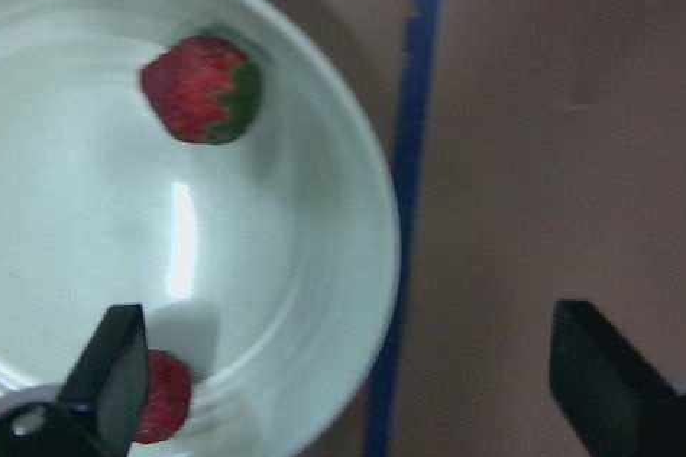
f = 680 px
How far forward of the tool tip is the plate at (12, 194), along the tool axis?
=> 6.9 cm
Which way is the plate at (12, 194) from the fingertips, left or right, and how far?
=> 10.9 cm to the left
